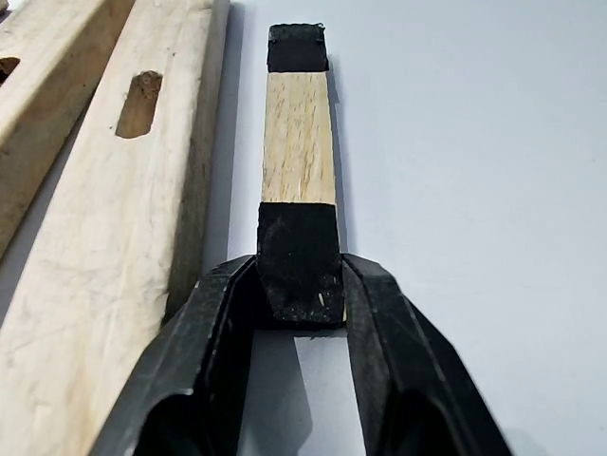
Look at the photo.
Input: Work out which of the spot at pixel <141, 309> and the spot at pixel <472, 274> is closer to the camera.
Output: the spot at pixel <141, 309>
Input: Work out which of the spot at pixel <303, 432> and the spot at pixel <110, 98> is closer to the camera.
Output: the spot at pixel <303, 432>
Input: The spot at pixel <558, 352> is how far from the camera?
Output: 0.092 metres
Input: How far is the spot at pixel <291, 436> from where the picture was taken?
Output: 0.080 metres
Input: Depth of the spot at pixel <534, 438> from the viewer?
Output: 0.082 metres
